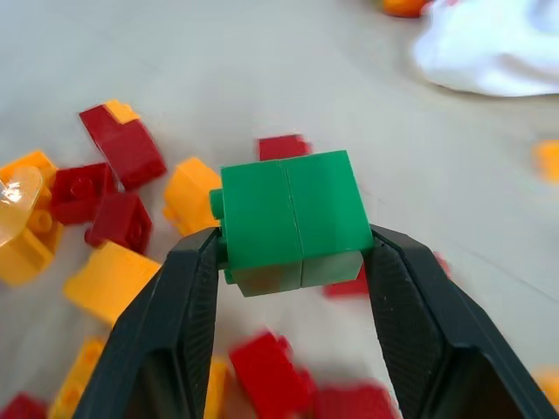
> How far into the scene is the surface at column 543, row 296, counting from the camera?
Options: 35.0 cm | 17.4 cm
17.4 cm
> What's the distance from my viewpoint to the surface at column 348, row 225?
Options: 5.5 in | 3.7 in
3.7 in
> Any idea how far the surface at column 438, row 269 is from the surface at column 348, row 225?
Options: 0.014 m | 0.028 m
0.028 m
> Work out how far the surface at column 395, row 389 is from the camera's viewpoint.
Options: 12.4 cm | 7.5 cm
7.5 cm
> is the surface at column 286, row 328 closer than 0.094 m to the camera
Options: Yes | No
No
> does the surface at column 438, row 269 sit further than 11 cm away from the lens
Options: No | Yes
No
